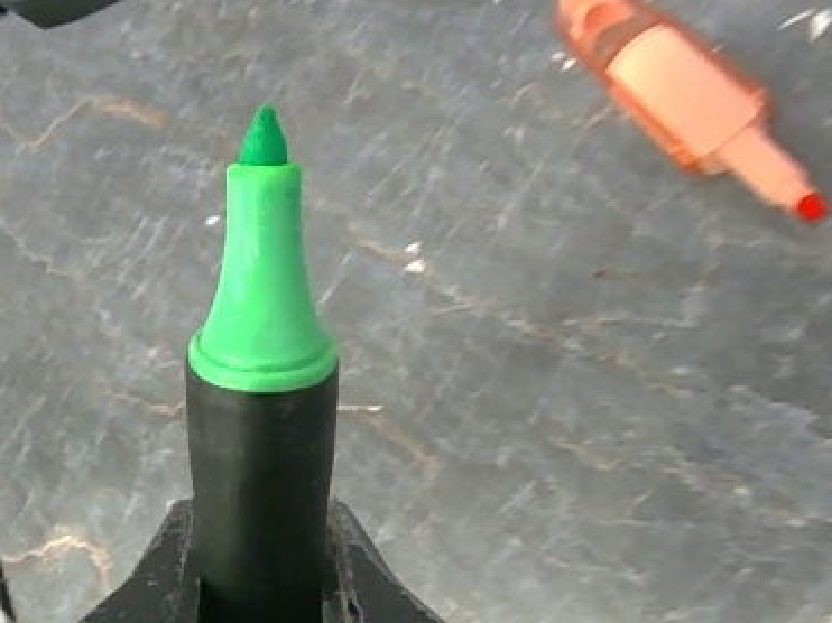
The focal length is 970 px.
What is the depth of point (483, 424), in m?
0.279
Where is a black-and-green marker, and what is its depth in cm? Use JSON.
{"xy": [259, 402], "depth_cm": 9.8}
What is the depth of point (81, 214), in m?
0.463
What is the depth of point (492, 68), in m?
0.325
